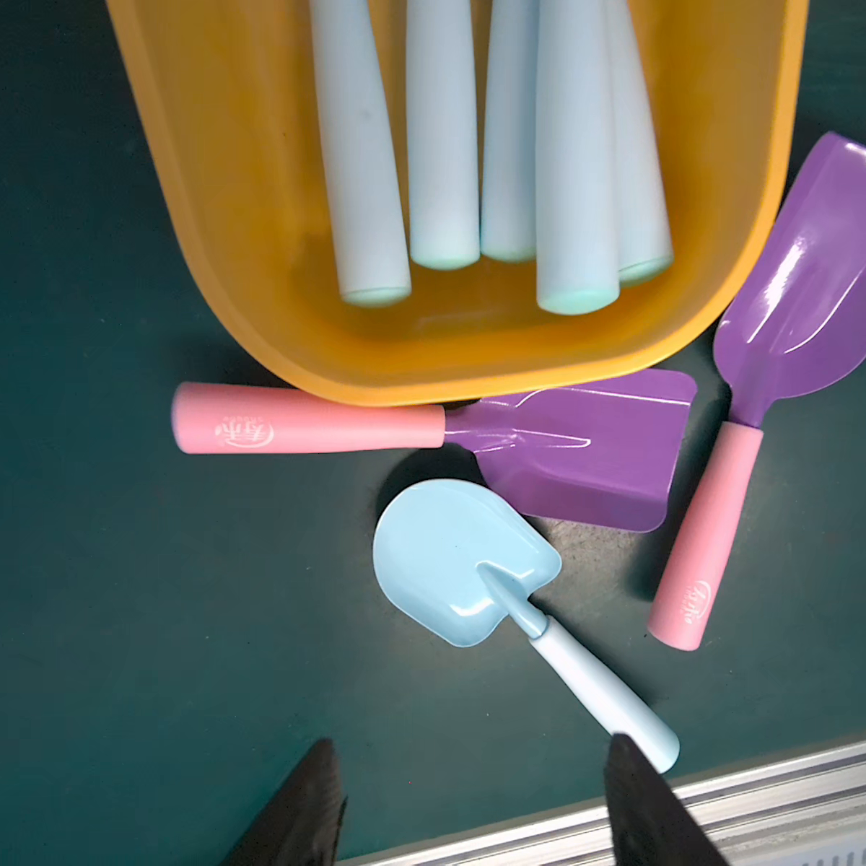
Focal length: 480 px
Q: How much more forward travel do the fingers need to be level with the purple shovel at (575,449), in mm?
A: About 134 millimeters.
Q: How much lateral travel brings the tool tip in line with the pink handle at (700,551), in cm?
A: 10.8 centimeters right, more or less.
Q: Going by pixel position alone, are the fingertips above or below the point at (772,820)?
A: The fingertips appear above the point at (772,820) in the photo.
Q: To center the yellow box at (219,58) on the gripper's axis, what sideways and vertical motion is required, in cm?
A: Move the gripper 7.8 centimeters left and 12.3 centimeters up.
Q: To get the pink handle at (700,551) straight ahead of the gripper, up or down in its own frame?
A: Go down.
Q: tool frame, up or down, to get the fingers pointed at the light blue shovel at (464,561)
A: You'd move down.
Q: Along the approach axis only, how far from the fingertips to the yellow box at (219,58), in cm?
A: Around 12.1 centimeters to go.
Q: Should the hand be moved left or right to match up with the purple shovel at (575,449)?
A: Going by the photo, right.
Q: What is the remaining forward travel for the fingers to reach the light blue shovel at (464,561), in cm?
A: Close to 12.6 centimeters.
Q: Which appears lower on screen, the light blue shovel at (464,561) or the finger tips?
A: The finger tips are lower in the picture.
